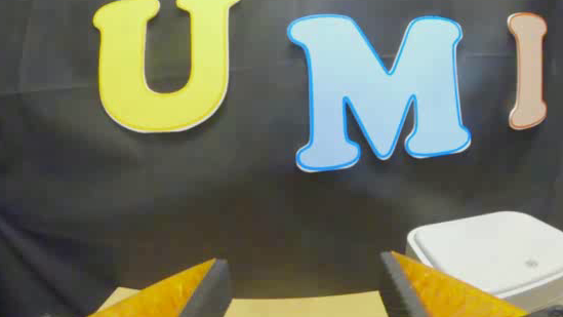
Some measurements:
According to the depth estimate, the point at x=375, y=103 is 24.2 inches from the camera.
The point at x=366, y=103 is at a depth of 24.2 inches.
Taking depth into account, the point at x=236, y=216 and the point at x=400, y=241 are 14.1 inches apart.
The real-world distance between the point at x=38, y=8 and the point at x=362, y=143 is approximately 35.0 inches.
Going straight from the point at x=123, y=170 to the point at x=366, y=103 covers 20.8 inches.
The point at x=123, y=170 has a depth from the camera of 25.5 inches.
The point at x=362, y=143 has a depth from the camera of 24.9 inches.
